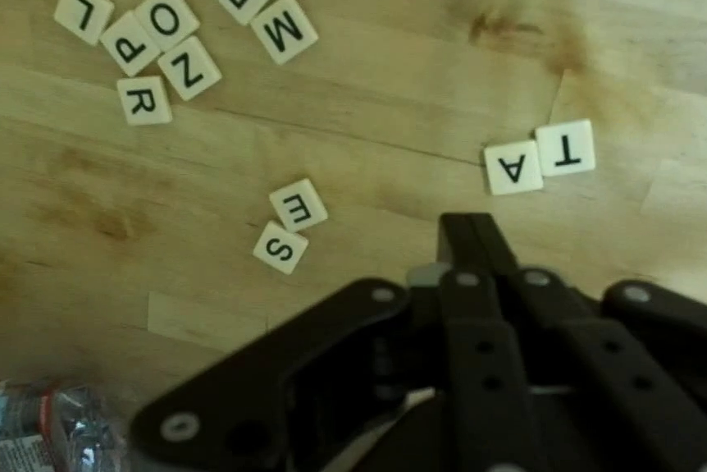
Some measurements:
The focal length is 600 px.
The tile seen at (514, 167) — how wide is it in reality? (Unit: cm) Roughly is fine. 2 centimetres
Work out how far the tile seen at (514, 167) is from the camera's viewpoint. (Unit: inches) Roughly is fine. 9 inches
